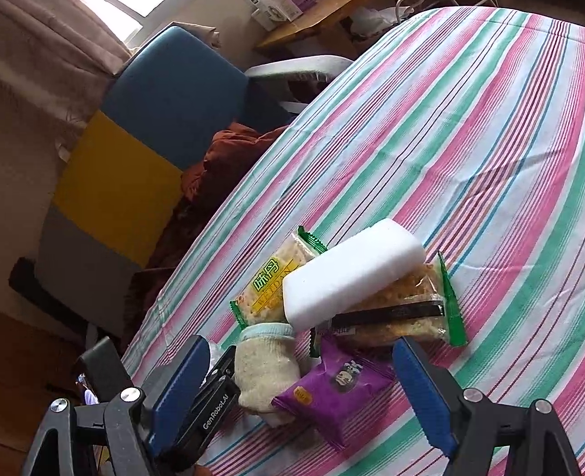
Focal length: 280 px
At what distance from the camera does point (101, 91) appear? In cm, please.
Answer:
73.0 cm
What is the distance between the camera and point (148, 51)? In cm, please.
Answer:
66.7 cm
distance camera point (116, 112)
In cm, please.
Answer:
69.8 cm
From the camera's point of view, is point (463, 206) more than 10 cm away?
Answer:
Yes
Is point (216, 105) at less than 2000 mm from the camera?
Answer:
Yes
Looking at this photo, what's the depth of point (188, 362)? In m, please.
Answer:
0.090 m
